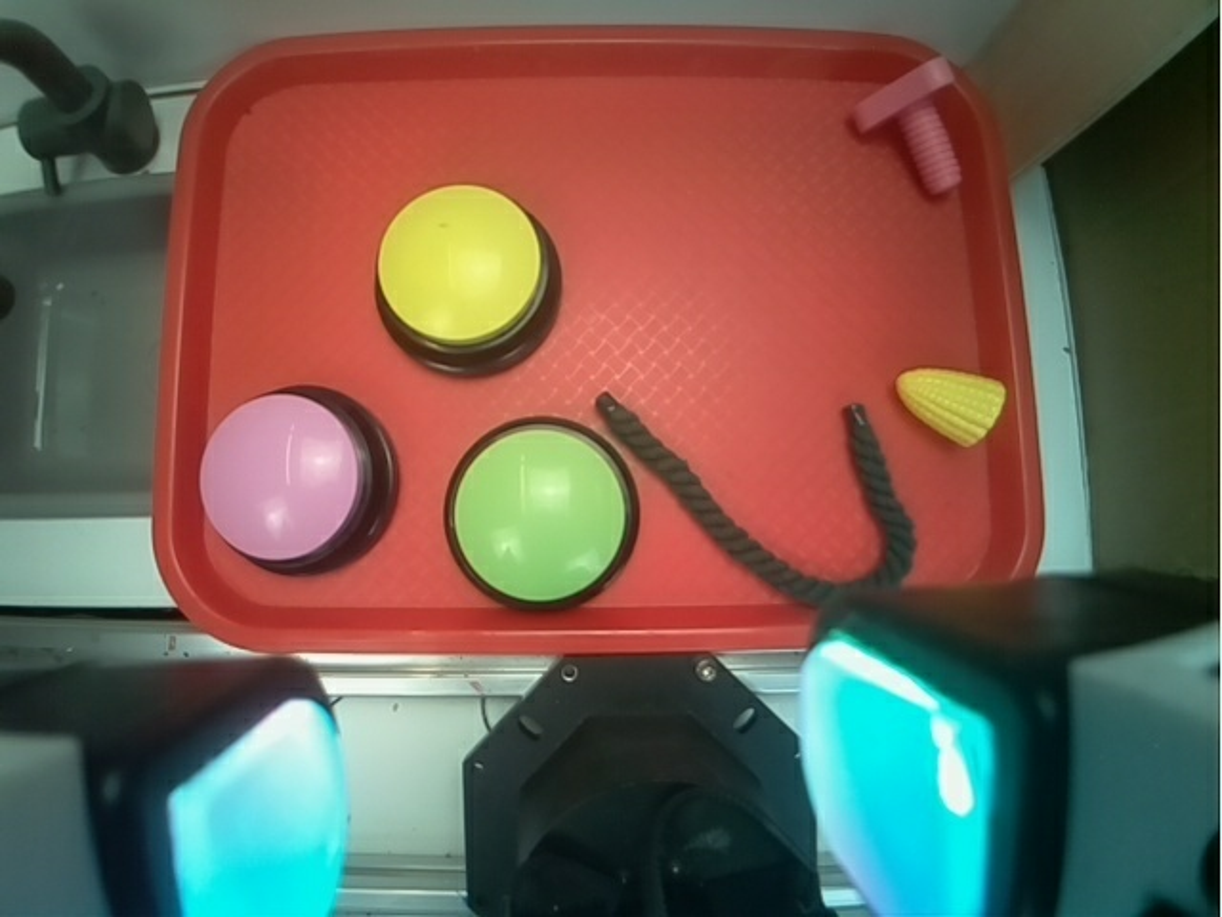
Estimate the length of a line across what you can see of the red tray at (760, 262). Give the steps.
Actual span ≈ 40.5 cm
Edge pixels: (165, 341), (1026, 341)
Span in the image = 1026 - 165 = 861 px
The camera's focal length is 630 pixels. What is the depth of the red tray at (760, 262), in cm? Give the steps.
Depth = focal length * actual span / span in the image = 630 * 40.5 / 861 = 29.6 cm
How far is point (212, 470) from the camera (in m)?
0.257
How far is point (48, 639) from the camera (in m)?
0.281
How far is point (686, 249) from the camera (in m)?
0.303
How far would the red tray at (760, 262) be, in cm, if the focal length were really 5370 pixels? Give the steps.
Depth = focal length * actual span / span in the image = 5370 * 40.5 / 861 = 252.6 cm
